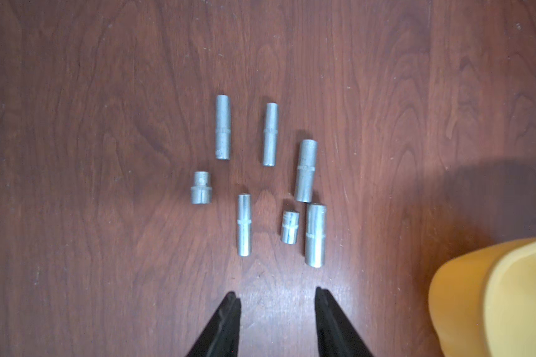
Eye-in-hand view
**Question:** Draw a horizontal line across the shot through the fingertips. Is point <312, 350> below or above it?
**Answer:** In the shot, point <312, 350> is below the fingertips.

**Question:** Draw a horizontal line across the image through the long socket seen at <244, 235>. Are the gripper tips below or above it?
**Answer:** In the image, the gripper tips are below the long socket seen at <244, 235>.

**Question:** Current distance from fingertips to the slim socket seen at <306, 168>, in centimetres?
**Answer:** That's about 9.6 centimetres.

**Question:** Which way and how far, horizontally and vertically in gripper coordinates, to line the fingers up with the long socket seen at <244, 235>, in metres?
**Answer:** Move the gripper 0.030 metres to the left and 0.029 metres down.

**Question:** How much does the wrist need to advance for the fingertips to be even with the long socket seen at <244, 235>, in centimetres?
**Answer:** 6.7 centimetres from the fingertips.

